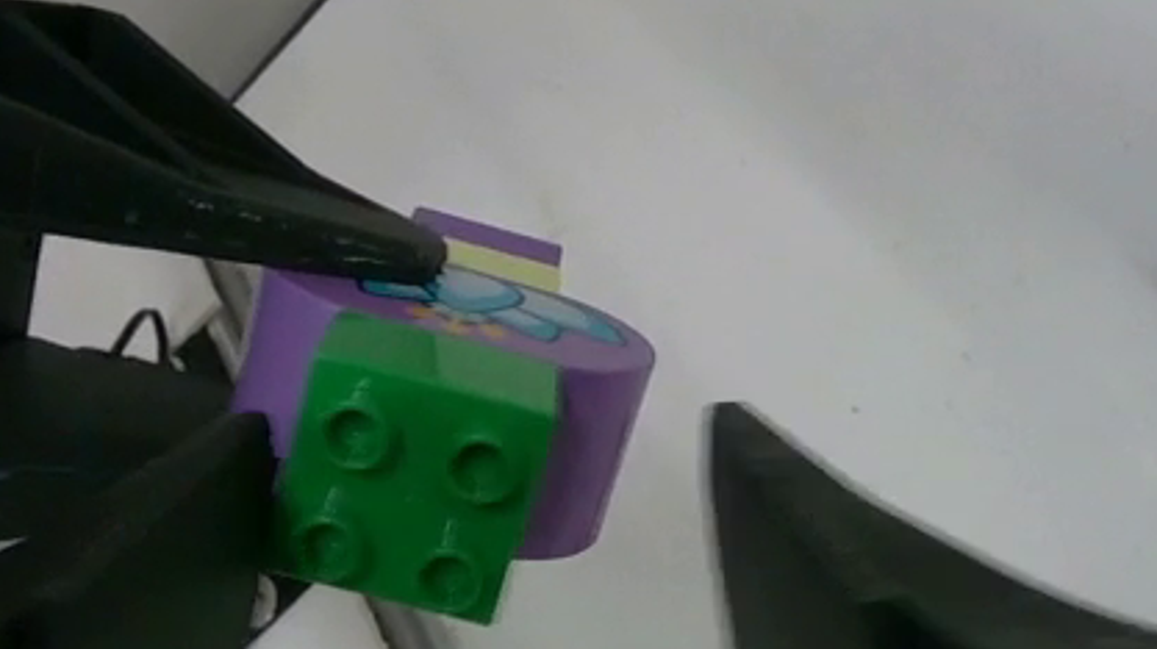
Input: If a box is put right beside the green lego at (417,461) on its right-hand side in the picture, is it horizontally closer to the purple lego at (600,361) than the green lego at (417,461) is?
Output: yes
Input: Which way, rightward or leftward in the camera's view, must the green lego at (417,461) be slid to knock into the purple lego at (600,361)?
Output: rightward
